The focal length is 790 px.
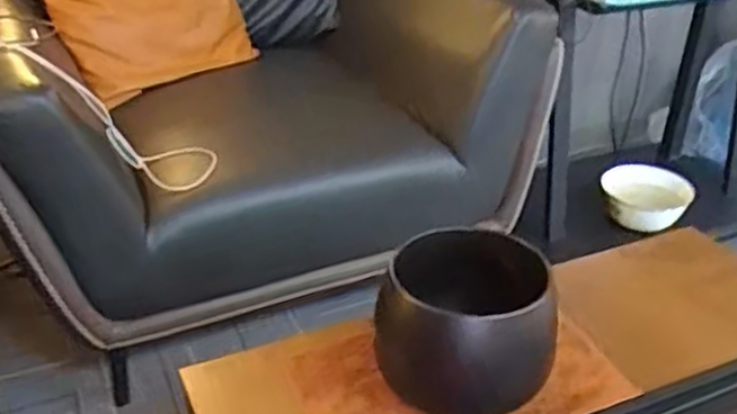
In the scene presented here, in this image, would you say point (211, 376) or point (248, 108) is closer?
point (211, 376)

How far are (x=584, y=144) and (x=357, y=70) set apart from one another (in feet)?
2.77

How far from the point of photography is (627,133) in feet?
7.24

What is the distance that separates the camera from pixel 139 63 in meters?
1.56

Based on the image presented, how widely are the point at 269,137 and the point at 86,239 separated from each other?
0.57m

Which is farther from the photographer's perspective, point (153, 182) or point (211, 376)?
point (153, 182)

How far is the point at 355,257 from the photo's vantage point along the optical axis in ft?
4.59

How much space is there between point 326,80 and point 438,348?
47.36 inches

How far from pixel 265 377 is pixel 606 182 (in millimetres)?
1207

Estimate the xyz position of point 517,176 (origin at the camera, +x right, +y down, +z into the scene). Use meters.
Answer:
(0.275, -0.054, 1.451)

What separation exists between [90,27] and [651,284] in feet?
3.71

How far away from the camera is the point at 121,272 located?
1.22 m

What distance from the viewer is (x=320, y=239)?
4.494ft

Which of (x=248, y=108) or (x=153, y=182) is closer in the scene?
(x=153, y=182)

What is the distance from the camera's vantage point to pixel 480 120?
4.964 ft

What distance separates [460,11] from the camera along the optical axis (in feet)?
5.50

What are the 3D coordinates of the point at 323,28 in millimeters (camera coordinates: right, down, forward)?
(-96, -389, 1796)

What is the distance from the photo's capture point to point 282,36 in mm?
1851

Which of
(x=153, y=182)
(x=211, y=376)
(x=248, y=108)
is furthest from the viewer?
(x=248, y=108)

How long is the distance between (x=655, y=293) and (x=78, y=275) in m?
0.84

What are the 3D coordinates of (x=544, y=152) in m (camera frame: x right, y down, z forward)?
(0.344, -0.103, 1.537)

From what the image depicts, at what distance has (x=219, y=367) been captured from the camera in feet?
2.27

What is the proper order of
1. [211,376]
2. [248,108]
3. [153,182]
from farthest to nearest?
1. [248,108]
2. [153,182]
3. [211,376]
